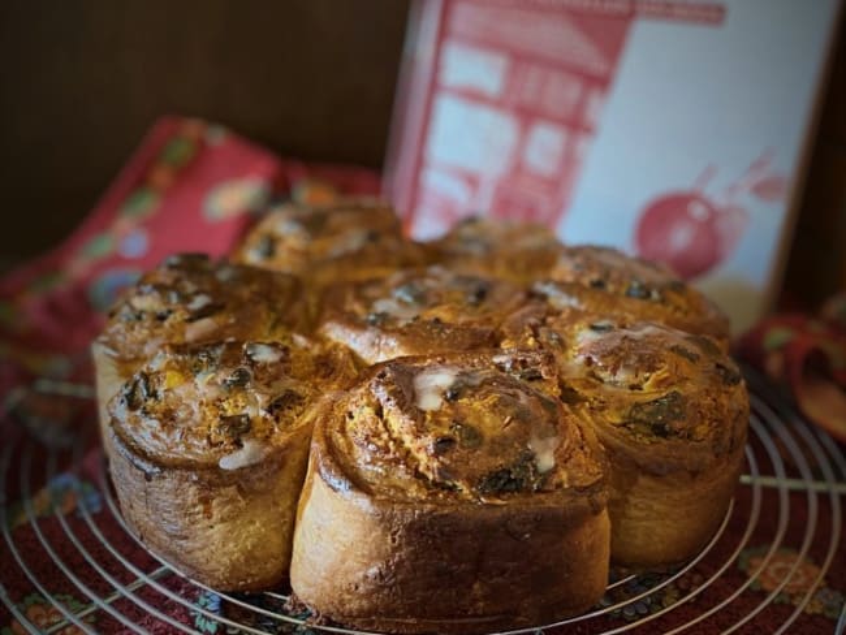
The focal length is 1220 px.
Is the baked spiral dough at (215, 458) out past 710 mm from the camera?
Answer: No
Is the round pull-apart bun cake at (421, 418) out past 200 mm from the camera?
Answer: Yes
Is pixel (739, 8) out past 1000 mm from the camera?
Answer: No
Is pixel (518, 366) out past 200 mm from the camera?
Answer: Yes
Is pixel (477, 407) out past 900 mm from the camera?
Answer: No
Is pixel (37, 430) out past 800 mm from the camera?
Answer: No
